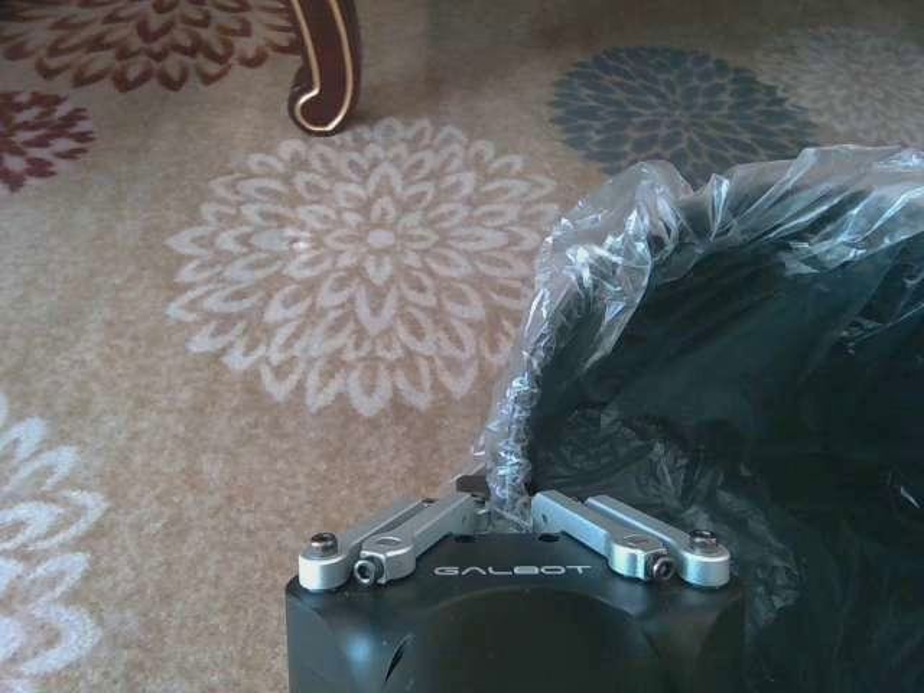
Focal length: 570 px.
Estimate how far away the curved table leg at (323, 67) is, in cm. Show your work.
Physical size ~ 6.8 cm
Edges: (302, 67), (360, 67)
Apparent size = 360 - 302 = 58 px
Depth = focal length * physical size / apparent size = 570 * 6.8 / 58 = 66.8 cm
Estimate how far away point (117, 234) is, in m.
0.621
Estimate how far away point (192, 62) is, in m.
0.813
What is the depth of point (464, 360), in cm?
55.3
